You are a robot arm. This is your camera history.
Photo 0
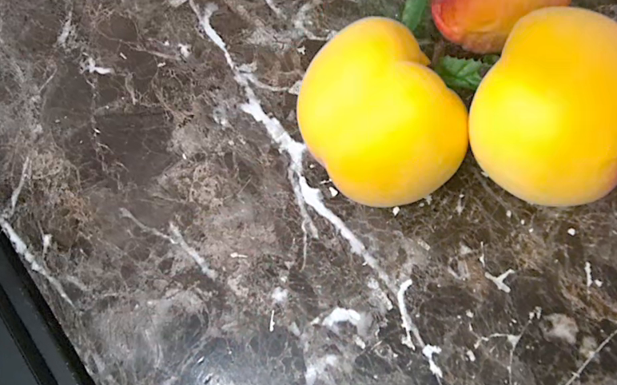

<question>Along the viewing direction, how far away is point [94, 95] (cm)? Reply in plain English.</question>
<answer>Point [94, 95] sits 39.9 cm from the camera.</answer>
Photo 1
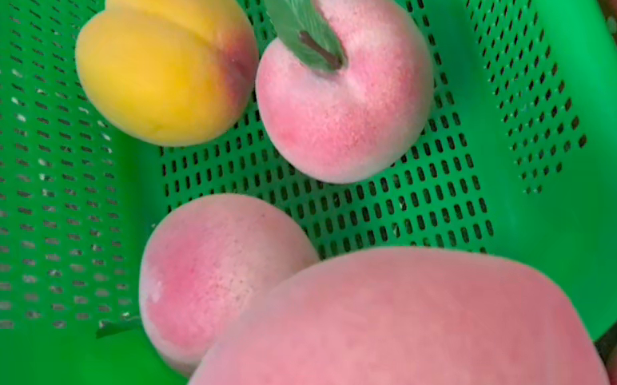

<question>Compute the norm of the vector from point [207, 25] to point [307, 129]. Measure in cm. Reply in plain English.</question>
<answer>The Euclidean distance from point [207, 25] to point [307, 129] measures 7.0 cm.</answer>
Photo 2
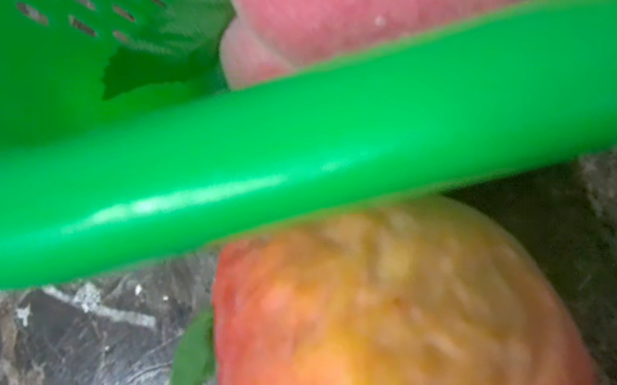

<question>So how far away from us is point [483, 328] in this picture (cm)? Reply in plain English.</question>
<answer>Measured from the camera, point [483, 328] is 7.8 cm away.</answer>
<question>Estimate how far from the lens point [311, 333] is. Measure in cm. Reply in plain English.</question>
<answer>In this image, the depth of point [311, 333] is roughly 7.6 cm.</answer>
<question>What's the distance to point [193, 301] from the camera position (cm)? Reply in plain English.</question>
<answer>Relative to the camera, point [193, 301] sits at a depth of 16.1 cm.</answer>
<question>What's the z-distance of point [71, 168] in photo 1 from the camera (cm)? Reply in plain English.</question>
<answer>The distance from the camera to point [71, 168] in photo 1 is 28.3 cm.</answer>
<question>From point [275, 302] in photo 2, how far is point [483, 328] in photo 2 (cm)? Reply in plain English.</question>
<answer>The distance separating point [275, 302] in photo 2 and point [483, 328] in photo 2 is roughly 3.2 cm.</answer>
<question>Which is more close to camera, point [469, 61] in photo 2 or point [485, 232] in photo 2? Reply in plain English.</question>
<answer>Comparing point [469, 61] in photo 2 and point [485, 232] in photo 2, the smaller distance from the camera belongs to point [469, 61] in photo 2.</answer>
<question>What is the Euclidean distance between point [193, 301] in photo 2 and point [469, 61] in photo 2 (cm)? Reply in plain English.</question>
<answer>Measured in 3D, the distance from point [193, 301] in photo 2 to point [469, 61] in photo 2 is 12.9 cm.</answer>
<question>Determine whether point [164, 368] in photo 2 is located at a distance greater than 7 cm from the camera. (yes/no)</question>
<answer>Yes</answer>
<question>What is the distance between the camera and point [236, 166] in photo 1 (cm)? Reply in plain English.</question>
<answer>Point [236, 166] in photo 1 appears at a camera distance of 30.7 cm.</answer>
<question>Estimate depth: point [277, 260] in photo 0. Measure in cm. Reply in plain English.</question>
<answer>The range from the camera to point [277, 260] in photo 0 is 30.2 cm.</answer>
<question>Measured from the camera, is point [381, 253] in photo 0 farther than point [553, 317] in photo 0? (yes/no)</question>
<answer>Yes</answer>
